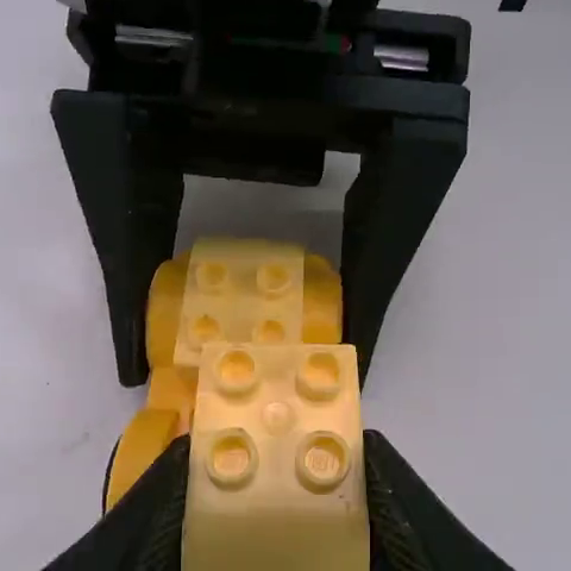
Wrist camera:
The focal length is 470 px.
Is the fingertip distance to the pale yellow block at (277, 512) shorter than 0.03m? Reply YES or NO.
YES
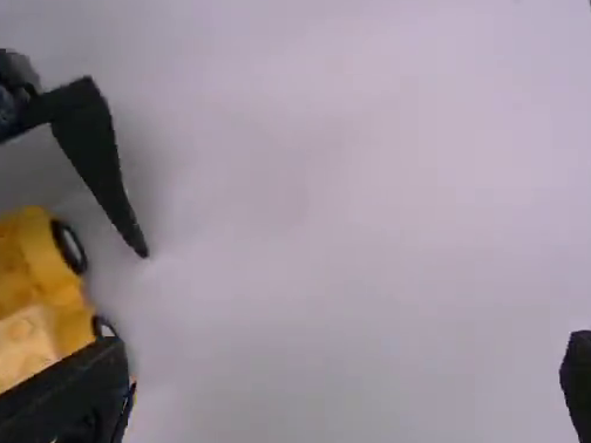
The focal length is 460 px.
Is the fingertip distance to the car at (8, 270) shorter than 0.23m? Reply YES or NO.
YES
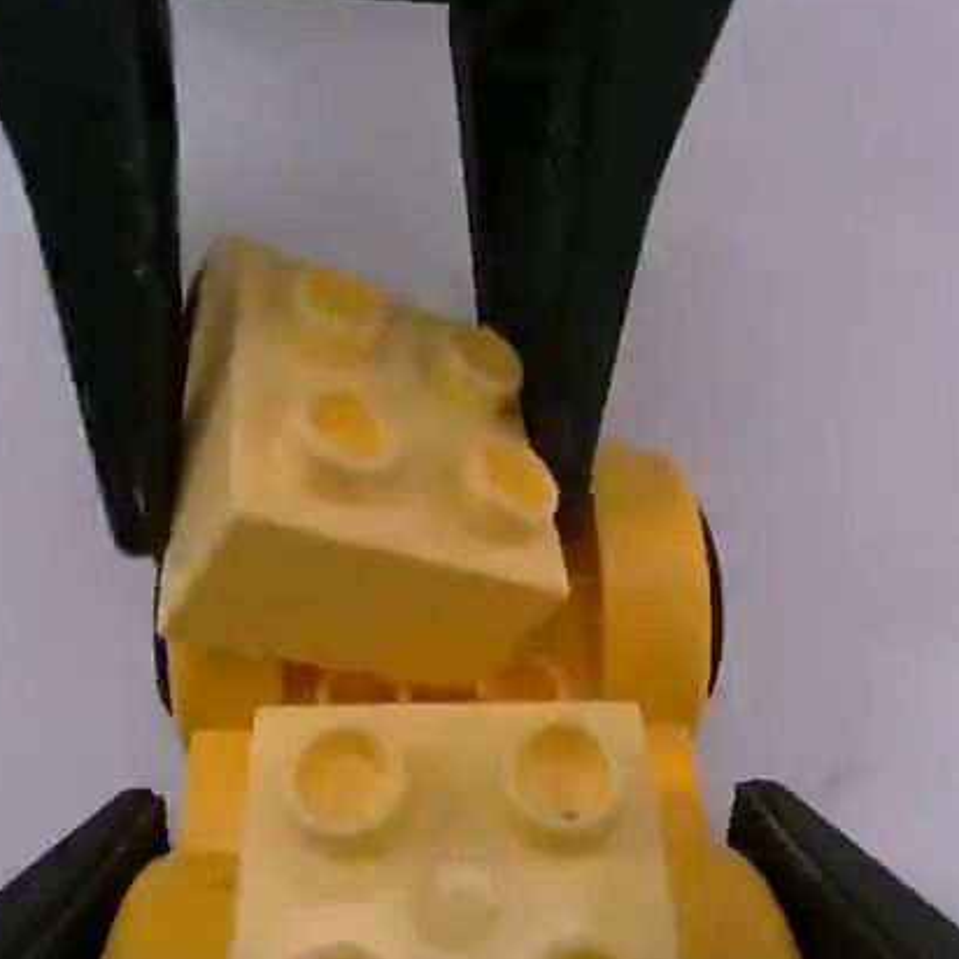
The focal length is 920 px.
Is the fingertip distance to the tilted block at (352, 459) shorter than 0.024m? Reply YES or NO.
NO
